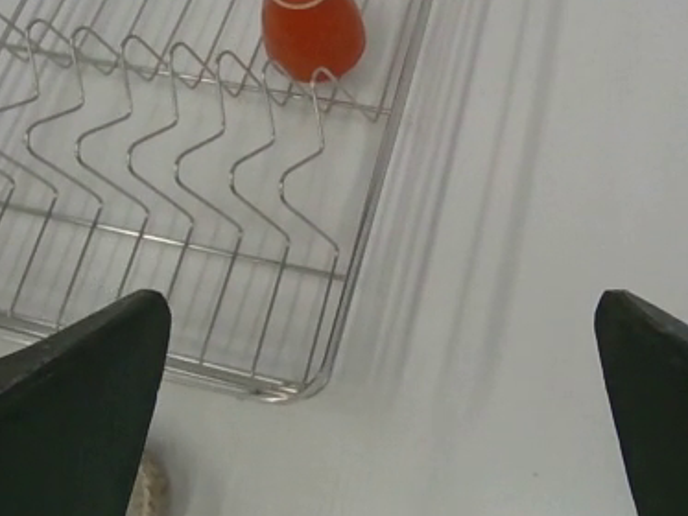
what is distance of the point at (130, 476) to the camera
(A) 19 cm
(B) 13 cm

(B)

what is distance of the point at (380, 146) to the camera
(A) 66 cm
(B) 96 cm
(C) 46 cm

(C)

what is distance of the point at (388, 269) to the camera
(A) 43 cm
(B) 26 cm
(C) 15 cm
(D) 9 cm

(A)

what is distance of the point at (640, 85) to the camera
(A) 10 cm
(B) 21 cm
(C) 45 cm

(C)

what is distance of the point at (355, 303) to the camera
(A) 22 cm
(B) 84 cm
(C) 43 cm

(C)

